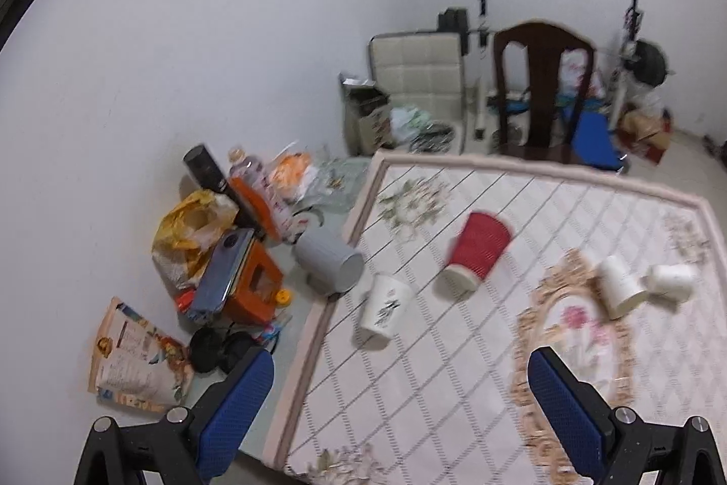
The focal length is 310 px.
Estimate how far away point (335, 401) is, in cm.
41.6
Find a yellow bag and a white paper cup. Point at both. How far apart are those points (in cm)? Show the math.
Yellow bag: pixel (187, 235), depth ≈ 43.4 cm
White paper cup: pixel (389, 297), depth ≈ 43.5 cm
Difference in the image plane ≈ 35.5 cm
Depth difference = 43.5 - 43.4 = 0.1 cm
Straight-line distance = √(difference in the image plane² + depth difference²) = √(35.5² + 0.1²) = 35.5 cm
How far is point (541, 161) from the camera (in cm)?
112.3
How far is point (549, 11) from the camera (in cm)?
136.4
